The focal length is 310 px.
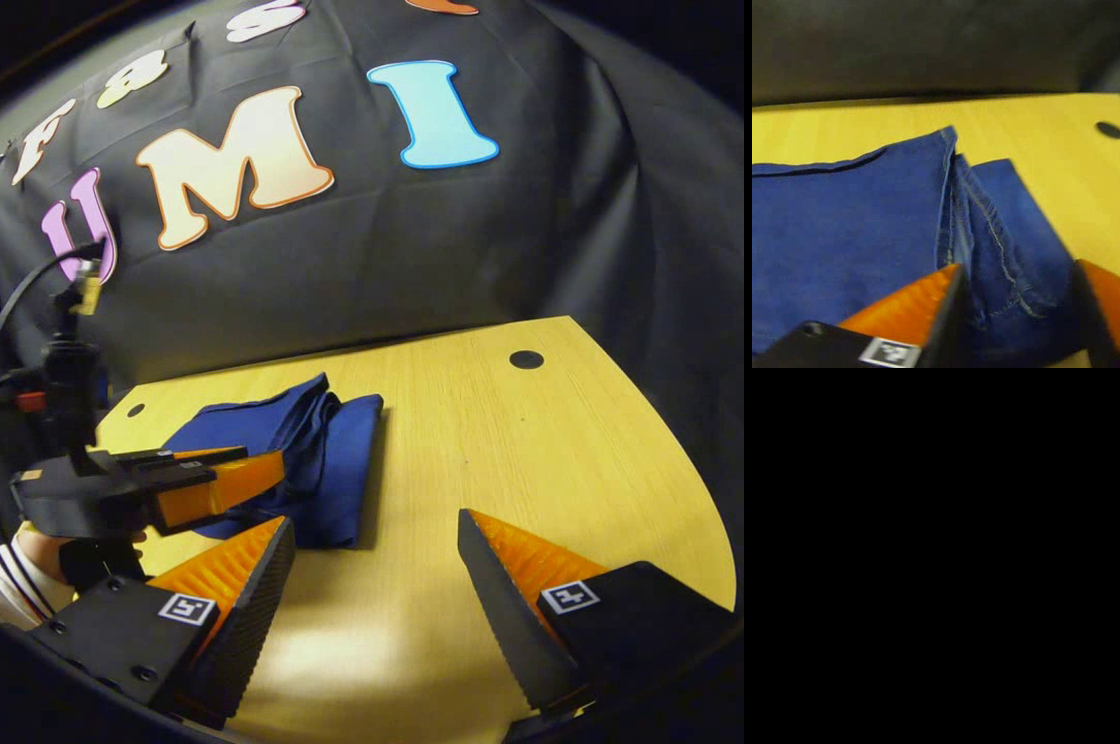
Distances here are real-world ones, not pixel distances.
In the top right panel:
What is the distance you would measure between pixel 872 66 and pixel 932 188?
22.6 centimetres

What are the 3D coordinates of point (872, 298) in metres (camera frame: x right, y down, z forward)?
(-0.048, 0.090, 0.199)

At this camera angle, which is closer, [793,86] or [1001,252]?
[1001,252]

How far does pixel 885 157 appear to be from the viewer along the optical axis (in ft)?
1.012

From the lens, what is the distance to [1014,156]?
34.1cm

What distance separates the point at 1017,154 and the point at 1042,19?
0.766 feet

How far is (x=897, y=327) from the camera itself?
96 mm

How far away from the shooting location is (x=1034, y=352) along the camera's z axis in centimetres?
15.9

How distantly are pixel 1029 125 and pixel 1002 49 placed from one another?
13.3 cm

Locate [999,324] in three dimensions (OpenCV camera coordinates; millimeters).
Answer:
(34, 104, 177)

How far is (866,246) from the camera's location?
0.228 meters

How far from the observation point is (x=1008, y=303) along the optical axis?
0.189 meters

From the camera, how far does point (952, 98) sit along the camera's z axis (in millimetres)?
445

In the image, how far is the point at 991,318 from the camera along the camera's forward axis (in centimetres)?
18.2

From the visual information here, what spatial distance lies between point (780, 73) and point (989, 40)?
0.300m

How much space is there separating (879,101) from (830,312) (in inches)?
13.42

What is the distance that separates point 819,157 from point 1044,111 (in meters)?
0.318

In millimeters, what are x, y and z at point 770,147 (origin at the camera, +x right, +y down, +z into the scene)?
(-217, -43, 355)

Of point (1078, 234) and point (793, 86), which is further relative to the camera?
point (793, 86)

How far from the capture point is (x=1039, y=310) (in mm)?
181

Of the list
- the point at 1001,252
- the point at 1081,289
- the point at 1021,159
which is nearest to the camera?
the point at 1081,289

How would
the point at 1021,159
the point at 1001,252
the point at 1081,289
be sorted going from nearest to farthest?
1. the point at 1081,289
2. the point at 1001,252
3. the point at 1021,159

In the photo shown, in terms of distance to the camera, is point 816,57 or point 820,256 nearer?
point 820,256
